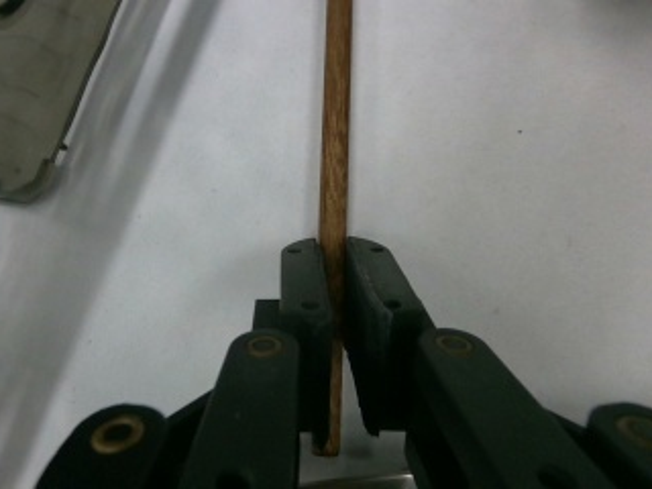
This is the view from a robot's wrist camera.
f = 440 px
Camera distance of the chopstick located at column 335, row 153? It's about 10.8 cm away.
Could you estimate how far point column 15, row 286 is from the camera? Its depth is about 10.7 cm.
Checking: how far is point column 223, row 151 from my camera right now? About 10.9 cm from the camera.
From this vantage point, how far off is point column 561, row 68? Depth: 11.3 cm.
